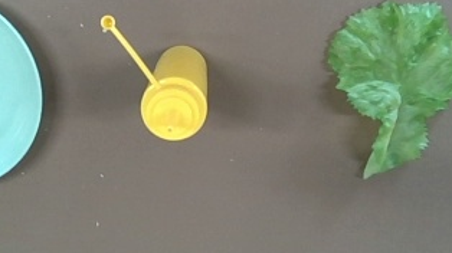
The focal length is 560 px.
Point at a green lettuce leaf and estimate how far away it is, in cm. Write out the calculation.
Location: (398, 62)
Endpoints: (379, 7), (425, 147)
Size in pixels = sqrt((425 - 379)**2 + (147 - 7)**2) = 147 px
Real size ~ 14.2 cm
Distance from the camera = focal length * real size / size in pixels = 560 * 14.2 / 147 = 54.1 cm
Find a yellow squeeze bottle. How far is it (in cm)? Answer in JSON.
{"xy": [174, 102], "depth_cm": 38.8}
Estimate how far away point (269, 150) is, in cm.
54.8
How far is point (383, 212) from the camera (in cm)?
55.4
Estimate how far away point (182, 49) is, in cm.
51.1
